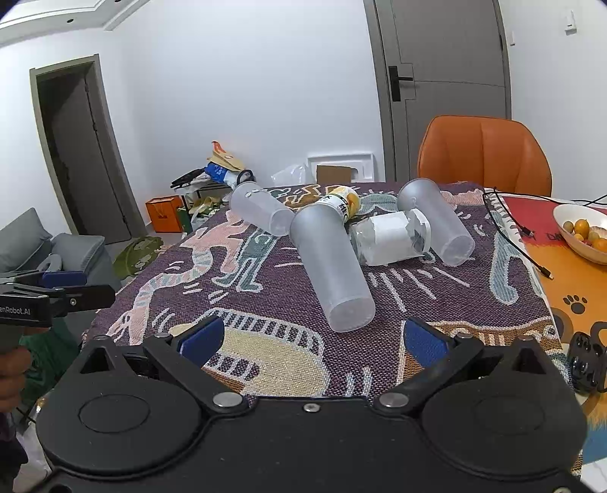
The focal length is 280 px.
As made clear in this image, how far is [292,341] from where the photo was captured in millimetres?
302

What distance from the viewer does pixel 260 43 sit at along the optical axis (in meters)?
1.511

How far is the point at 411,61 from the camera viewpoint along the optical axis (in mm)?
1341

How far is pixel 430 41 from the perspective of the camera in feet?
4.032

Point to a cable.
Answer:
[522, 228]

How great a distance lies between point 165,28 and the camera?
1504mm

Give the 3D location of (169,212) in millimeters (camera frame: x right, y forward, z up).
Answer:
(-1298, 2336, 352)

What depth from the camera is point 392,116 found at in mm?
1571

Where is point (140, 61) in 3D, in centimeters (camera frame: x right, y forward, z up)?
(-146.4, 168.5, 163.2)

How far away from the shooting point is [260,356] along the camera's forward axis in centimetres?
29.0

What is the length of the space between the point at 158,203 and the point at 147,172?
0.344 metres

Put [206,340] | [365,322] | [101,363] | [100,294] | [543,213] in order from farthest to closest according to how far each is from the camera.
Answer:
1. [543,213]
2. [365,322]
3. [100,294]
4. [206,340]
5. [101,363]

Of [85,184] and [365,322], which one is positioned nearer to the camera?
[365,322]

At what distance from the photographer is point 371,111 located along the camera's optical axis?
5.279 ft

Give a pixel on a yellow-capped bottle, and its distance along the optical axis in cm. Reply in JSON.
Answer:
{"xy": [343, 203], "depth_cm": 48.4}

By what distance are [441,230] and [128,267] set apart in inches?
97.18

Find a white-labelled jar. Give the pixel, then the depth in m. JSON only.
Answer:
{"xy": [391, 237], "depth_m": 0.356}

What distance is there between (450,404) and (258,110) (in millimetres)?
2061

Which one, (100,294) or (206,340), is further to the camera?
(100,294)

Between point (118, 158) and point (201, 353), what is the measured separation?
9.603 ft
